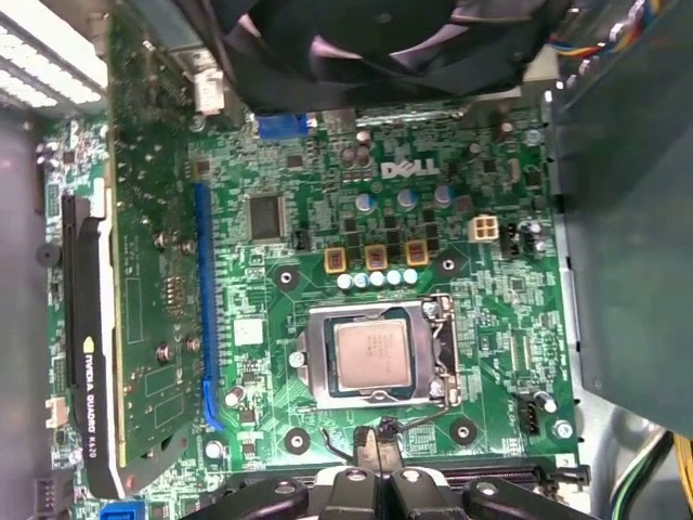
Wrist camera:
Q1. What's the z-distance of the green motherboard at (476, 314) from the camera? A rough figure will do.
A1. Approximately 19 centimetres

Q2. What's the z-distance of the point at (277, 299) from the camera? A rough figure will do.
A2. Approximately 20 centimetres

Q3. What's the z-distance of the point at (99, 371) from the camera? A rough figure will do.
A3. Approximately 13 centimetres

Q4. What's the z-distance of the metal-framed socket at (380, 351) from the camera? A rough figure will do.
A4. Approximately 19 centimetres

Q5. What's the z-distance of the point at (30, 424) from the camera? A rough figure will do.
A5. Approximately 20 centimetres

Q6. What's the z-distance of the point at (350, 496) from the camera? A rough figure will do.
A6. Approximately 9 centimetres

